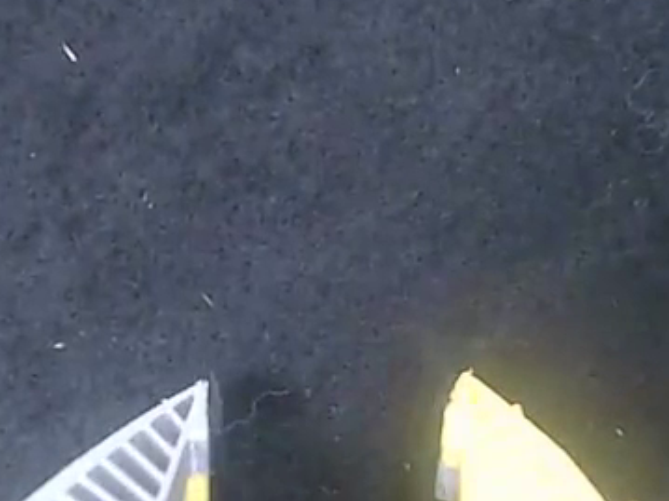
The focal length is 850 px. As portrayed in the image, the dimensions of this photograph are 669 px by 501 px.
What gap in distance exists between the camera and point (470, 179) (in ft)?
0.457

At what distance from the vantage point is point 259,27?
5.32 inches

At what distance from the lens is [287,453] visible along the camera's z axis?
136mm

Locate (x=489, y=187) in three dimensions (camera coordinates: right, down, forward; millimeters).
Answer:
(25, -10, 140)

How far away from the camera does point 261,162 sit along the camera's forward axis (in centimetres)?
13.5

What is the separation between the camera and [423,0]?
0.453ft

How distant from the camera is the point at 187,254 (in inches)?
5.28

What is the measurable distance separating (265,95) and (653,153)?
64 millimetres

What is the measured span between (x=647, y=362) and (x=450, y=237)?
0.040m

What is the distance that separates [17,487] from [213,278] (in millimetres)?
45

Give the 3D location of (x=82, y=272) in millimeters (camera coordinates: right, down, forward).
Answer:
(-40, 4, 132)

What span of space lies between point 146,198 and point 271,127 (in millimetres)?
23

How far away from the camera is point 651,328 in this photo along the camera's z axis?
0.143 m

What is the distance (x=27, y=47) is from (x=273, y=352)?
2.40 inches

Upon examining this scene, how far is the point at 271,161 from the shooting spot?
0.135 metres

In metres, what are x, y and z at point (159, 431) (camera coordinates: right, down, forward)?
(-0.022, 0.023, 0.105)

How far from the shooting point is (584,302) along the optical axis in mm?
142

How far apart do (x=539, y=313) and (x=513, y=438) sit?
0.108ft
